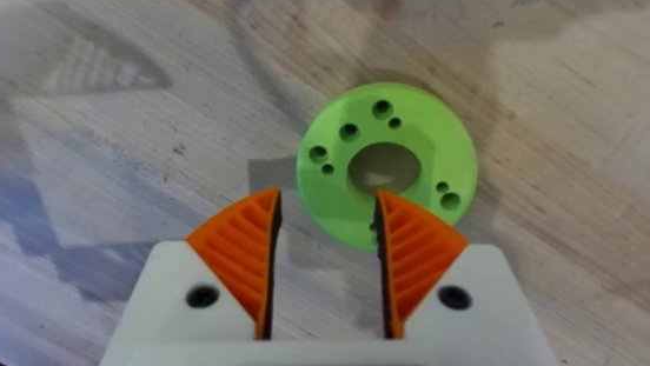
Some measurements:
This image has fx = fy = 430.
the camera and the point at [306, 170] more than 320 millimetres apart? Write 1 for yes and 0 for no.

0

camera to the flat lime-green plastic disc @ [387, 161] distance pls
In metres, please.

0.228 metres

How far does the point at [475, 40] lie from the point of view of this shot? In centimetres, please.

20.1 centimetres

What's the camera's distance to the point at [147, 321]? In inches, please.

4.3 inches

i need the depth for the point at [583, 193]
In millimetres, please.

228 millimetres

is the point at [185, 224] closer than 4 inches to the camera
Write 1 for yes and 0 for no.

0

